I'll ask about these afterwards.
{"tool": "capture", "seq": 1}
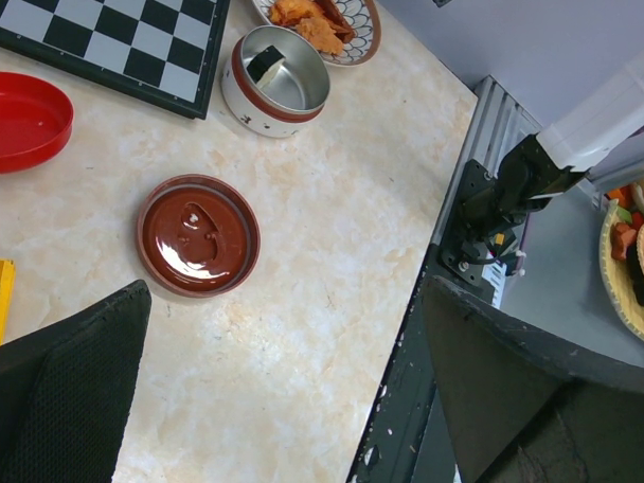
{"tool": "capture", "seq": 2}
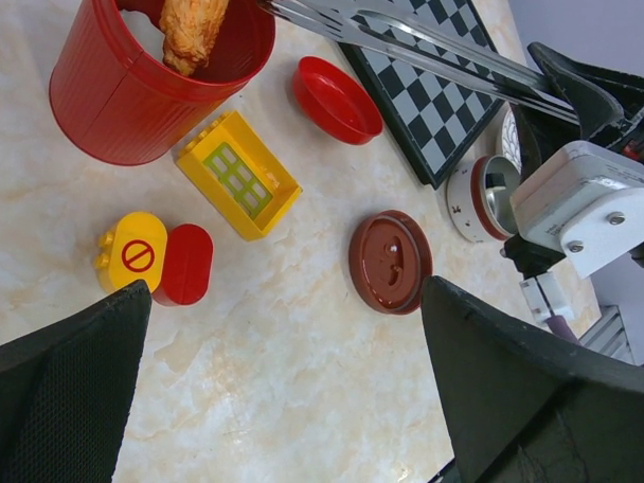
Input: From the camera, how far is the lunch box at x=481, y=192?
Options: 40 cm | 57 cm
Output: 57 cm
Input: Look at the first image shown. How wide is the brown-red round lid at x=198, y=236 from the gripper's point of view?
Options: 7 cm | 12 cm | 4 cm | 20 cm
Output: 12 cm
